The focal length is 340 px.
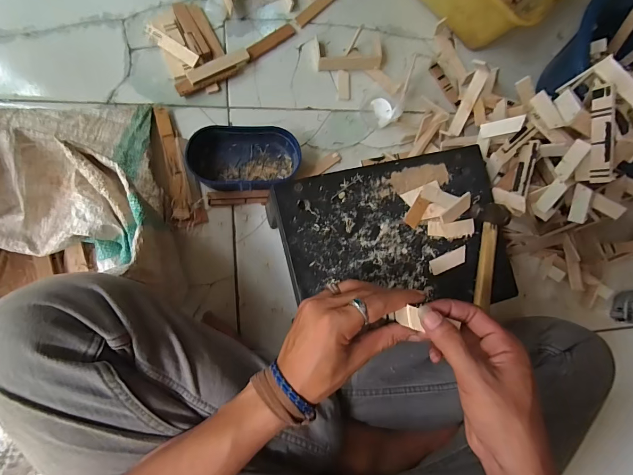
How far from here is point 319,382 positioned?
0.935 feet

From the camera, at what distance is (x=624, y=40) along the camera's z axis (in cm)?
59.5

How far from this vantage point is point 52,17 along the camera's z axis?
484 millimetres

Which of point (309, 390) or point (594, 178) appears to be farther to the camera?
point (594, 178)

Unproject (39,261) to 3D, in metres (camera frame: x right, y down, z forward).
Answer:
(-0.356, 0.031, 0.423)

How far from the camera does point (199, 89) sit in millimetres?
505

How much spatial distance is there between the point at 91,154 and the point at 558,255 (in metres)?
0.701

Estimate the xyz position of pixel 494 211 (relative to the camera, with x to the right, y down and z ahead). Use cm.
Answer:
(21.7, -3.1, 41.6)

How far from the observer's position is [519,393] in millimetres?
251

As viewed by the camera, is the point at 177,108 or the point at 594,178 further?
the point at 177,108

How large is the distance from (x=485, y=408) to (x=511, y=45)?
0.665 metres

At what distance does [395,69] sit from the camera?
579mm

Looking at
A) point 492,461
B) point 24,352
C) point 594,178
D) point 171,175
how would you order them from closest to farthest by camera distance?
1. point 24,352
2. point 492,461
3. point 594,178
4. point 171,175

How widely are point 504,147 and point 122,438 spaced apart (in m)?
0.529

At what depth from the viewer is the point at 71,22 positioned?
0.488m

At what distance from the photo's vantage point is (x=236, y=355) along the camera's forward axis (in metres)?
0.360

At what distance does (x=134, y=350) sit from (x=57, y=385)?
5.5 cm

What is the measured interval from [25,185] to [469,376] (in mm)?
454

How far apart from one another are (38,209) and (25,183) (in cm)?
3.1

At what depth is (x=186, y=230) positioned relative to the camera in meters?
0.473

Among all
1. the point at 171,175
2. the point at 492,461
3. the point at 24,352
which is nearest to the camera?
the point at 24,352

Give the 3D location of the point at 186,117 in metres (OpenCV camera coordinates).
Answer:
(-0.194, -0.178, 0.502)

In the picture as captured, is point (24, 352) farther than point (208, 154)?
No
